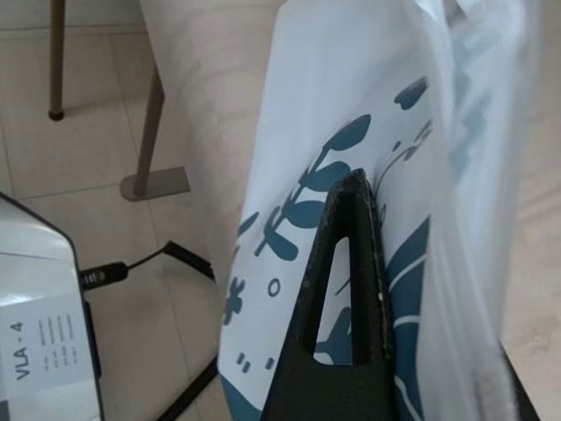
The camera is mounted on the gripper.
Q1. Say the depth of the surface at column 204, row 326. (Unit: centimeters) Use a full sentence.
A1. Looking through the camera, the surface at column 204, row 326 is about 97.3 cm away.

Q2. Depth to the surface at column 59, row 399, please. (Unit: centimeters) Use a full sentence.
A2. The surface at column 59, row 399 appears at a camera distance of 65.2 cm.

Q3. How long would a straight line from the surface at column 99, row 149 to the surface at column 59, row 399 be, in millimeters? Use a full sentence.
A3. distance from the surface at column 99, row 149 to the surface at column 59, row 399 is roughly 496 mm

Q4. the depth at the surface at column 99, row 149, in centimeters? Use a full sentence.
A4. The distance between the lens and the surface at column 99, row 149 is 103.1 cm.

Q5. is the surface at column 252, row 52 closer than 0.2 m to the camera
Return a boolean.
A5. False

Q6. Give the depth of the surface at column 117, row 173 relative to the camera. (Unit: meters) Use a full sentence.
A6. The surface at column 117, row 173 appears at a camera distance of 1.022 m.

